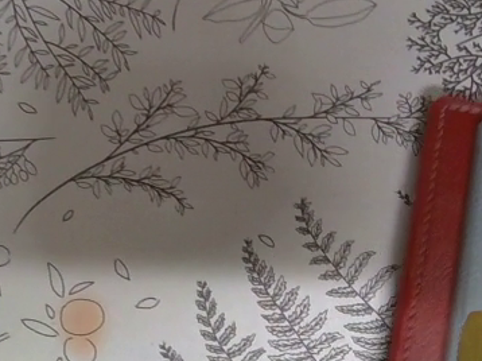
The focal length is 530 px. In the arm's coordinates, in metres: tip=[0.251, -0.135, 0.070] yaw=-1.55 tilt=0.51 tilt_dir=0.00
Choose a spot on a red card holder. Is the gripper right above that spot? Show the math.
Red card holder: at (424, 306)
Where the gripper would land: (197, 277)
Gap right in the picture ~ 0.065 m
Gap up in the picture ~ -0.008 m
Picture right, in the arm's axes = (cos(yaw), sin(yaw)) = (cos(-1.55), sin(-1.55)) = (0.021, -1.000)
Picture up, in the arm's axes = (-sin(yaw), cos(yaw)) = (1.000, 0.021)
Move = gap right * picture right + gap up * picture up = 0.065 * (0.021, -1.000) + (-0.008) * (1.000, 0.021) = (-0.007, -0.065) m
New position = tip + move = (0.251, -0.135) + (-0.007, -0.065) = (0.244, -0.200) m
Length of the move = sqrt((-0.007)**2 + (-0.065)**2) = 0.065 m
Lined up (within 0.02 m)? 0.065 >= 0.02, so no
